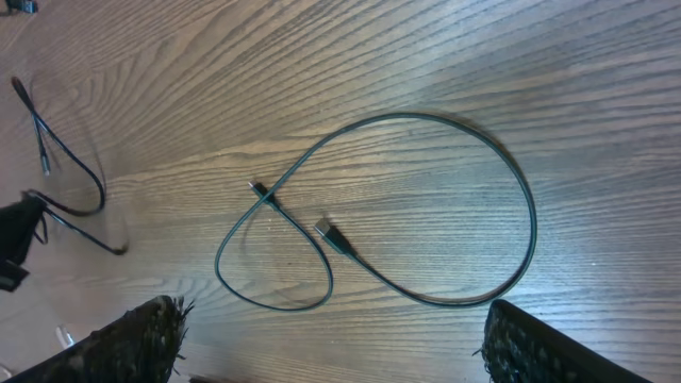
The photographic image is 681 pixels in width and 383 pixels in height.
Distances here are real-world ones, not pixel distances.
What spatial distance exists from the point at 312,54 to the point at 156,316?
9.67 inches

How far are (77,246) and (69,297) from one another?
182 millimetres

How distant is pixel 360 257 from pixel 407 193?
88 mm

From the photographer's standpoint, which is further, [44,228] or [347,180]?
[44,228]

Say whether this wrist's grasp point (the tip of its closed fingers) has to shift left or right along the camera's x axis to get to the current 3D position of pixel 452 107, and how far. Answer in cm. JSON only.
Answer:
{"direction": "right", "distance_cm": 8.4}

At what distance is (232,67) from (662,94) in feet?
1.036

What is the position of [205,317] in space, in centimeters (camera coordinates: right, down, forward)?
(-19.1, 18.6, 49.9)

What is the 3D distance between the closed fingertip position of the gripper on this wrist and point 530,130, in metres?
0.206

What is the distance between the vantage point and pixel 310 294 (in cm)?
38.7

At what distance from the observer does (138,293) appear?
0.560 m

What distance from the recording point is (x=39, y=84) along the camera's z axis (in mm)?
463

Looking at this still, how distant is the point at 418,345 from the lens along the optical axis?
34.8 cm

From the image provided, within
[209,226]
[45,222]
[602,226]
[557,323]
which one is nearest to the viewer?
[602,226]

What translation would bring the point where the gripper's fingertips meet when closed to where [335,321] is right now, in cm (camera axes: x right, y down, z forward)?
(-0.2, 11.4, 29.3)

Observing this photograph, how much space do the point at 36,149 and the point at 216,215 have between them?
36.1cm

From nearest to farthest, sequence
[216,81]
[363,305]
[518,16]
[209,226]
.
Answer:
[518,16] < [216,81] < [363,305] < [209,226]

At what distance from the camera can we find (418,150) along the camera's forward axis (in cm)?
27.3

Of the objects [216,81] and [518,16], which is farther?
[216,81]

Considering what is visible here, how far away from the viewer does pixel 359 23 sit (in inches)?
10.12

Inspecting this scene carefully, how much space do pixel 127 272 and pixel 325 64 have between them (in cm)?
48.7

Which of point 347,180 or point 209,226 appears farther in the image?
point 209,226

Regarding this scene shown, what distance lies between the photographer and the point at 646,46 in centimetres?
19.4

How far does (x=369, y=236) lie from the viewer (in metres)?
0.324

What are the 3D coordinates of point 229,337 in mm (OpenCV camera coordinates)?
(-155, 212, 493)

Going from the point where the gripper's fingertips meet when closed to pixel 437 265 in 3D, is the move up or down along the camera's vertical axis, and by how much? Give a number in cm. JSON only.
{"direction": "down", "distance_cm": 3.2}

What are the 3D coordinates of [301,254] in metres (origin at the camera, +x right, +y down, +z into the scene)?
(-0.038, 0.070, 0.370)

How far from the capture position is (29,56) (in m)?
0.450
